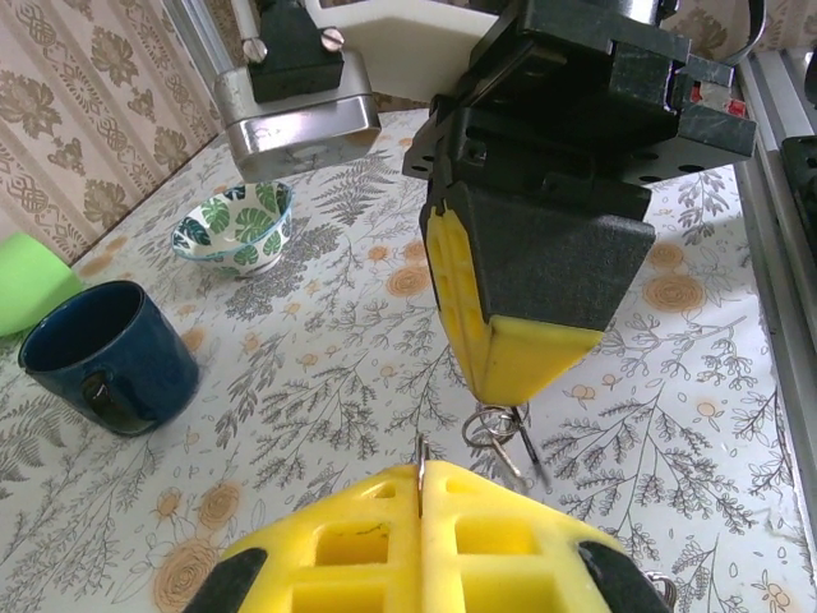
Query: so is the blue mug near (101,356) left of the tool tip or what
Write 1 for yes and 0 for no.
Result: 1
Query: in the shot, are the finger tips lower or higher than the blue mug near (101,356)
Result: lower
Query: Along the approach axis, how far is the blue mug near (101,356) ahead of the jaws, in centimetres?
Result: about 19.8 cm
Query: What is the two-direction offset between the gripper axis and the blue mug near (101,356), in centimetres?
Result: left: 20.1 cm; down: 9.4 cm
